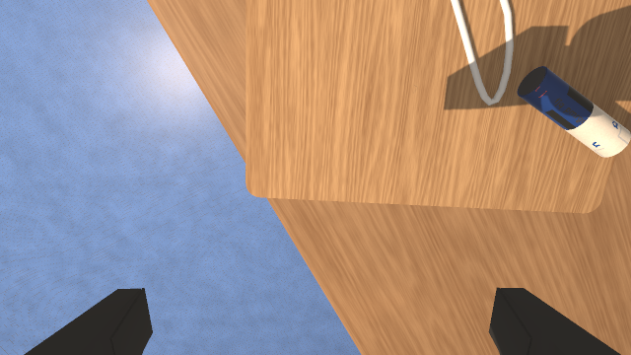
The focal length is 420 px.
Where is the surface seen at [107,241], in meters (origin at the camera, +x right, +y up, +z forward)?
(-0.625, -0.191, 1.252)

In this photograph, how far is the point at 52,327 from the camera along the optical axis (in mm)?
1361

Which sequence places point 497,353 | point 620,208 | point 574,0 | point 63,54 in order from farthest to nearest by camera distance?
point 63,54
point 497,353
point 620,208
point 574,0

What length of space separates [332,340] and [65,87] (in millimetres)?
1106

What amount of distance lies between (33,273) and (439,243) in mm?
1405

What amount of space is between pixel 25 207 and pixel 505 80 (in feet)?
4.469

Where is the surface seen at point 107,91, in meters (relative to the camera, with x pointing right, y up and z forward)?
(-0.546, 0.227, 1.095)

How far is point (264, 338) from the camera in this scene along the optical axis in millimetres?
1393

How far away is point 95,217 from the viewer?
1.224 metres

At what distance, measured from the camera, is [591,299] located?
1.032ft

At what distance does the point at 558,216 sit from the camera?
28.9 centimetres

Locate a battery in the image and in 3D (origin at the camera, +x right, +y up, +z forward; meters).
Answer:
(573, 112), at (0.150, 0.037, 0.242)

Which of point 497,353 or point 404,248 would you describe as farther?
point 497,353

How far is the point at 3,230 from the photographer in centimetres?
123.3

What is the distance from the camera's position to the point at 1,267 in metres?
1.278

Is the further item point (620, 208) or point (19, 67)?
point (19, 67)

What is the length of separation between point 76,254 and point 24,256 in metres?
0.159

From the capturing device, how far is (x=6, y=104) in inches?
43.40
